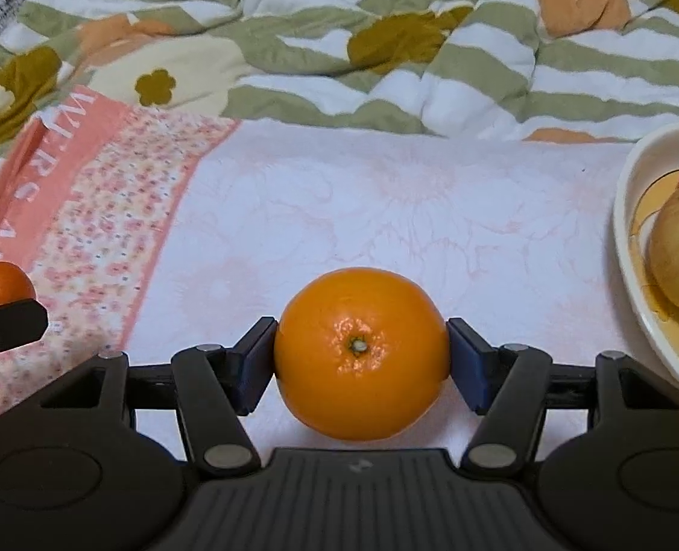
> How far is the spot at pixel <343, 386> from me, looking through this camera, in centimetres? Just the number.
11.3
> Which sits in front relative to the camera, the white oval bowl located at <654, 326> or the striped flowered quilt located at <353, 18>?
white oval bowl
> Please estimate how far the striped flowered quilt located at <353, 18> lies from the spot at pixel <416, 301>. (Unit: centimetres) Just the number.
65.0
